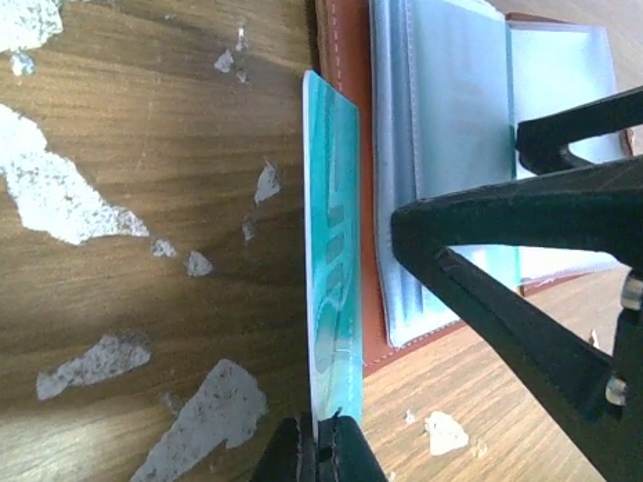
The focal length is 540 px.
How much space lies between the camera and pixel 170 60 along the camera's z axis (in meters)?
0.10

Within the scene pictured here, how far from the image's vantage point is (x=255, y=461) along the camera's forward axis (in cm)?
11.2

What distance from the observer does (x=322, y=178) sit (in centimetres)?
10.7

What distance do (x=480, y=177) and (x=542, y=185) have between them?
65 millimetres

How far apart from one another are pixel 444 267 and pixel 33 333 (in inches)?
3.43

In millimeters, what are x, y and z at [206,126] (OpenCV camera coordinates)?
(-22, -22, 106)

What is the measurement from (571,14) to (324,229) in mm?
256

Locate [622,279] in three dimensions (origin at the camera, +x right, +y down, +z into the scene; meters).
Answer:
(0.205, 0.026, 0.368)

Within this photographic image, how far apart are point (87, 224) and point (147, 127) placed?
2.1 centimetres

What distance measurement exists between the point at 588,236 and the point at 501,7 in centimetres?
16.2

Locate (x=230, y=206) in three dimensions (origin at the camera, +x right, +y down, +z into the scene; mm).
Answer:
(-18, -7, 110)

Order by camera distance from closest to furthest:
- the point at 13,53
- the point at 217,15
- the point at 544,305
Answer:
the point at 13,53, the point at 217,15, the point at 544,305

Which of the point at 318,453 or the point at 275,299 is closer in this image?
the point at 318,453

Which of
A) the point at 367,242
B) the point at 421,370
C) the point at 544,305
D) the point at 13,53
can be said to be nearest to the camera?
the point at 13,53

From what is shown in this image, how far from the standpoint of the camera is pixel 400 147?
0.14 m

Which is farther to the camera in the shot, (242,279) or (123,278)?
(242,279)

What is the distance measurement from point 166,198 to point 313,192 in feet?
0.09

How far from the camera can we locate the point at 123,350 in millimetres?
91

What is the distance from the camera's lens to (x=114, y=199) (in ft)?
0.30

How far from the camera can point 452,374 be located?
178mm

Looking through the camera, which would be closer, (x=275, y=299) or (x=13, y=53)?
(x=13, y=53)

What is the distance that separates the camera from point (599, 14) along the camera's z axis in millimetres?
337

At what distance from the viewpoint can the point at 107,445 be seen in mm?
88
